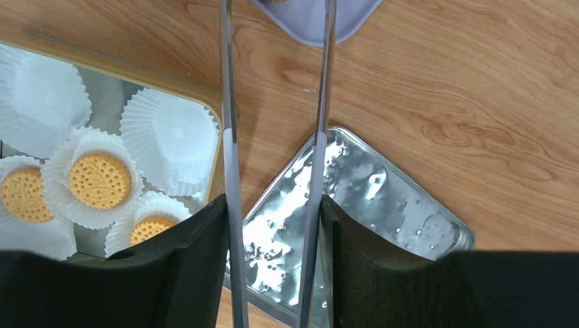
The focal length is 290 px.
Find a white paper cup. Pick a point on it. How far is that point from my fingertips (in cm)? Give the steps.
Where the fingertips would meet: pixel (274, 201), depth ≈ 14.9 cm
White paper cup: pixel (169, 131), depth ≈ 23.1 cm
Ahead = object depth - fingertip depth = 23.1 - 14.9 = 8.2 cm
Right of the fingertips ≈ -8.6 cm
Down from the fingertips ≈ -4.4 cm
Straight-line distance = √(ahead² + right² + down²) = √(8.2² + (-8.6)² + (-4.4)²) = 12.7 cm
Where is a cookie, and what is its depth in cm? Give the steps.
Location: (22, 190)
Edge pixels: (16, 170), (31, 222)
Span in the image = √((31 - 16)² + (222 - 170)²) = 54 px
Real span ≈ 4.6 cm
Distance = focal length · real span / span in the image = 290 · 4.6 / 54 = 24.7 cm
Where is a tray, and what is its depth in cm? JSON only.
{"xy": [375, 191], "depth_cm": 26.1}
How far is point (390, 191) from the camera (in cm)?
26.1
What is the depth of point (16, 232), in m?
0.24
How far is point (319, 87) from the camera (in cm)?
23.1
